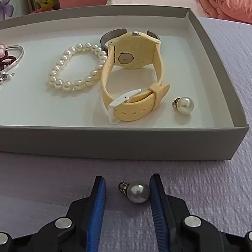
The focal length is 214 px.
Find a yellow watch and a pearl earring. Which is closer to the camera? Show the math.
Yellow watch: pixel (135, 77), depth ≈ 19.3 cm
Pearl earring: pixel (185, 105), depth ≈ 15.5 cm
Comparison: 15.5 < 19.3
Closer to the camera: pearl earring
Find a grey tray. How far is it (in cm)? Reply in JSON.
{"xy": [73, 143], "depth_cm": 12.4}
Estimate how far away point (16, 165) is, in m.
0.138
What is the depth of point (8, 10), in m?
1.426
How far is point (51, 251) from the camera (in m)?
0.060
